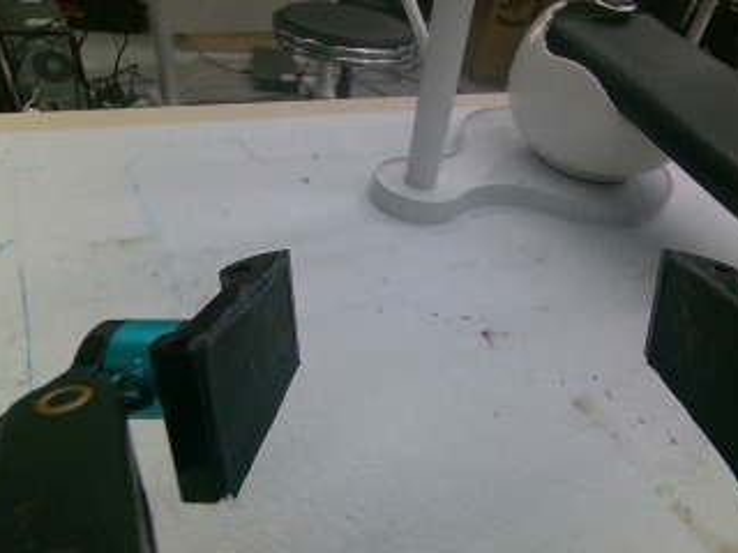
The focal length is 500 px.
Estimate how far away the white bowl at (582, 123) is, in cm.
33.1
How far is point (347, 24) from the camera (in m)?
1.070
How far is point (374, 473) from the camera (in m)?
0.171
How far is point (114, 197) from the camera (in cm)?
26.3
